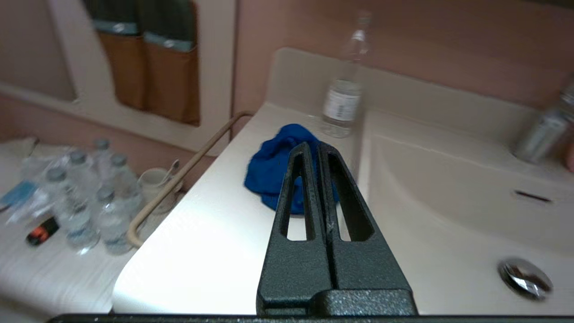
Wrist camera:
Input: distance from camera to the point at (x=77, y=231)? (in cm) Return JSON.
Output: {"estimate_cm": 71.8}
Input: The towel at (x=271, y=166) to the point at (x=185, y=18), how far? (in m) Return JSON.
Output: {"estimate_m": 0.411}
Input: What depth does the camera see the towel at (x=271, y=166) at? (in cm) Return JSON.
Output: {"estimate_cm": 42.3}
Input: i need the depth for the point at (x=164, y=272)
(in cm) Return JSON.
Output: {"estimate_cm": 31.6}
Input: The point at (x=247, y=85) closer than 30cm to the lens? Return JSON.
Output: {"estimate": false}
